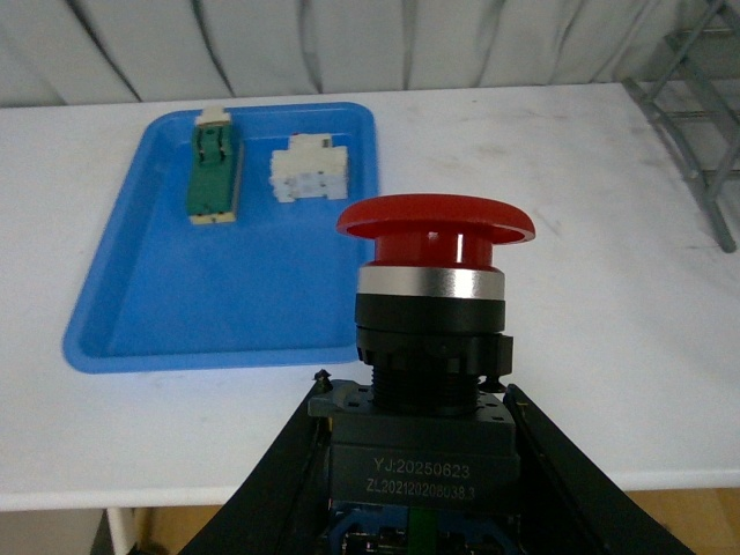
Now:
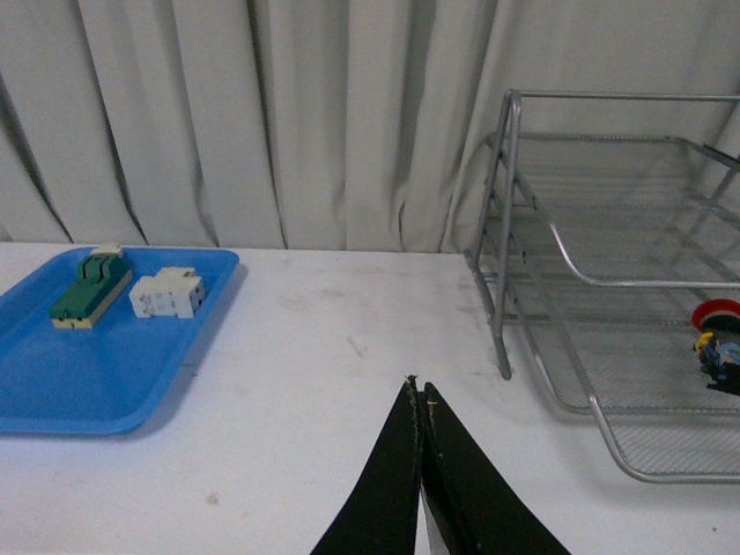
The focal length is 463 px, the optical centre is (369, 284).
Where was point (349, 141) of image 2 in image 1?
out of view
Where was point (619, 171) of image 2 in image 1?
out of view
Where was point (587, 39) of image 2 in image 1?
out of view
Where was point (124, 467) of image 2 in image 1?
[117, 392]
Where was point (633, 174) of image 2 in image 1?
out of view
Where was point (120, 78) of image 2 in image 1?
out of view
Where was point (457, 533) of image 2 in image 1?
on the gripper
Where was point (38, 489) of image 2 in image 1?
[37, 421]
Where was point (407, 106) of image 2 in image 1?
out of view
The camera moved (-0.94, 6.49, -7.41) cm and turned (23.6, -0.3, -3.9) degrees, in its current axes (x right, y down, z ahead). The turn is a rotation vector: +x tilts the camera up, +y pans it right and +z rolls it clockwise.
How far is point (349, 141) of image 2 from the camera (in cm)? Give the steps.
In image 1: out of view, so can't triangulate
Estimated depth: about 60.9 cm
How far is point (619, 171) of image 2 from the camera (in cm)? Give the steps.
In image 1: out of view, so can't triangulate
Estimated depth: about 61.9 cm
